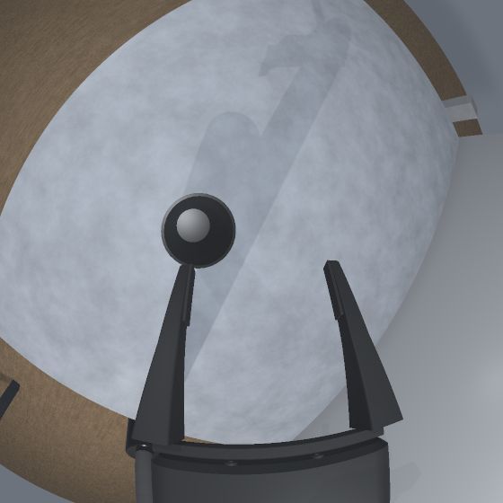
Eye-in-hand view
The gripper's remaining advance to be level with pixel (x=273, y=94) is 31.8 cm.
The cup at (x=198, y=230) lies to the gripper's left.
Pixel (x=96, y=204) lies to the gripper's left.
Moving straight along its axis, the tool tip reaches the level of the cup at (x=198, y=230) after 14.2 cm.
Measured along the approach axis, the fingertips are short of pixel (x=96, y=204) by 14.4 cm.
